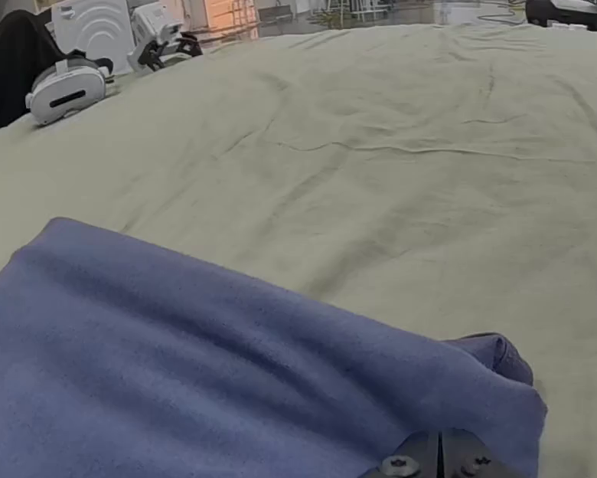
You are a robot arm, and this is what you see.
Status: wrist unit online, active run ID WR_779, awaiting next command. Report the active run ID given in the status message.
The active run ID is WR_779.

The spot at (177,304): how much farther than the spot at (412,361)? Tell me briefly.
Approximately 2.8 centimeters.

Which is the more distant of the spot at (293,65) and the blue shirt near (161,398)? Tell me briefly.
Looks like the spot at (293,65).

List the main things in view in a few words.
Blue fabric, pale green sheet, white headset, gripper tips

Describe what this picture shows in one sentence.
A dark gripper is at the edge of a piece of blue fabric lying on a wrinkled pale green sheet, with a white headset and other equipment in the background.

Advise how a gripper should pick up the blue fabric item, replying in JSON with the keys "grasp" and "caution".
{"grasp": "pinch a folded edge or corner between the jaws", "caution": "lift slowly so the fabric does not slip or unfold"}

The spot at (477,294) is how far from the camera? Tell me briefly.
Around 18.1 centimeters.

